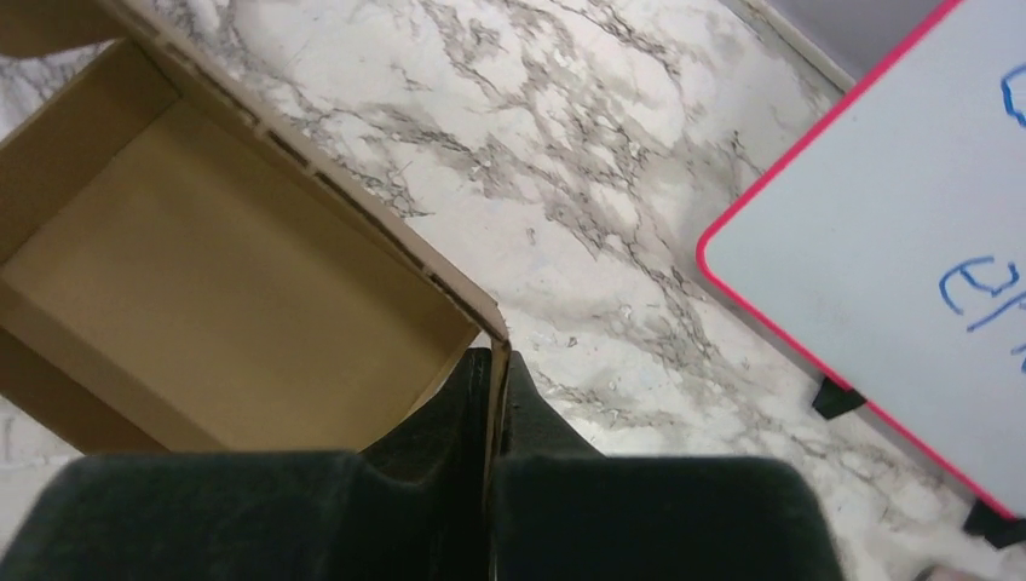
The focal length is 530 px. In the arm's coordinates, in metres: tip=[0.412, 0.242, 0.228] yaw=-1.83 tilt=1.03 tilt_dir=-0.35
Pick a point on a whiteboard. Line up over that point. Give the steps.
Whiteboard: pixel (864, 248)
Where the gripper would land: (467, 369)
Offset right in the picture ≈ 0.234 m
Offset up in the picture ≈ 0.068 m
Picture right, in the arm's axes = (cos(yaw), sin(yaw)) = (cos(-1.83), sin(-1.83)) = (-0.256, -0.967)
Picture up, in the arm's axes = (-sin(yaw), cos(yaw)) = (0.967, -0.256)
Move = offset right × picture right + offset up × picture up = 0.234 × (-0.256, -0.967) + 0.068 × (0.967, -0.256) = (0.006, -0.244) m
Goal = tip + move = (0.412, 0.242) + (0.006, -0.244) = (0.418, -0.002) m
Length of the move = √(0.006² + (-0.244)²) = 0.244 m
Lined up already (within 0.02 m)? 0.244 ≥ 0.02, so no
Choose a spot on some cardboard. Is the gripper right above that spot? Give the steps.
Cardboard: pixel (236, 315)
Where the gripper would land: (467, 369)
Offset right in the picture ≈ -0.148 m
Offset up in the picture ≈ 0.035 m
Picture right, in the arm's axes = (cos(yaw), sin(yaw)) = (cos(-1.83), sin(-1.83)) = (-0.256, -0.967)
Picture up, in the arm's axes = (-sin(yaw), cos(yaw)) = (0.967, -0.256)
Move = offset right × picture right + offset up × picture up = -0.148 × (-0.256, -0.967) + 0.035 × (0.967, -0.256) = (0.072, 0.134) m
Goal = tip + move = (0.412, 0.242) + (0.072, 0.134) = (0.484, 0.376) m
Length of the move = √(0.072² + 0.134²) = 0.152 m
Lined up (within 0.02 m)? 0.152 ≥ 0.02, so no
